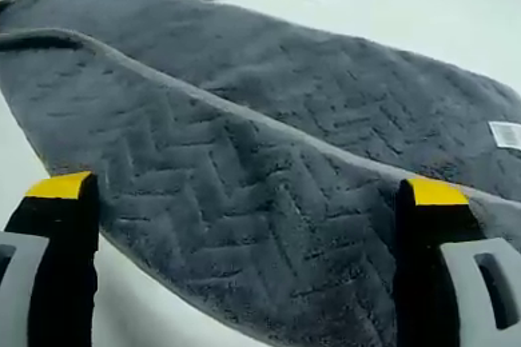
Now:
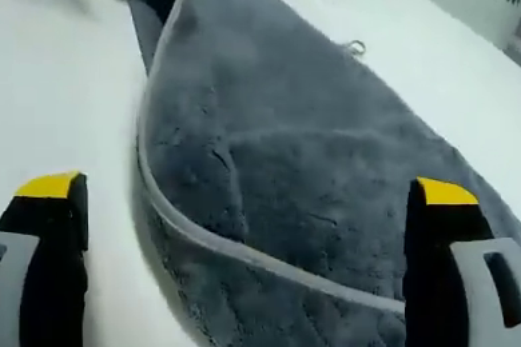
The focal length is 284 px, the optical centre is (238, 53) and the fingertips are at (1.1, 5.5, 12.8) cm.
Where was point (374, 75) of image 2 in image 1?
[235, 9]
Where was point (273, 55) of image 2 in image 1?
[131, 42]
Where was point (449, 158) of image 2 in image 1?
[357, 52]
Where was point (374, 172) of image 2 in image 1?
[265, 108]
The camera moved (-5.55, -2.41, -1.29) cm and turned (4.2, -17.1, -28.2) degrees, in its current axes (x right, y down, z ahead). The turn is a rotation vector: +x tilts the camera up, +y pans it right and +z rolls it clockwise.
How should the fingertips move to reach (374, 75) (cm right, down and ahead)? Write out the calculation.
Same point in image 1: (235, 9)
Lens distortion: too large to triangulate
Depth ≈ 30.0 cm
Right of the camera ≈ 15.7 cm
Down from the camera ≈ 2.5 cm
Offset = (right, down, depth) − fingertips = (15.7, 2.5, 30.0) − (1.1, 5.5, 12.8) = (14.6, -3.0, 17.2) cm
Between the fingers? no
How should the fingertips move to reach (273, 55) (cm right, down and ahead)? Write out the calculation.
Same point in image 1: (131, 42)
Lens distortion: too large to triangulate
Depth ≈ 29.5 cm
Right of the camera = (x − centre x) × depth ÷ focal length = (273 − 238) × 29.5 ÷ 284 = 3.6 cm
Down from the camera = (y − centre y) × depth ÷ focal length = (55 − 53) × 29.5 ÷ 284 = 0.2 cm
Offset = (right, down, depth) − fingertips = (3.6, 0.2, 29.5) − (1.1, 5.5, 12.8) = (2.5, -5.3, 16.7) cm
Between the fingers? no
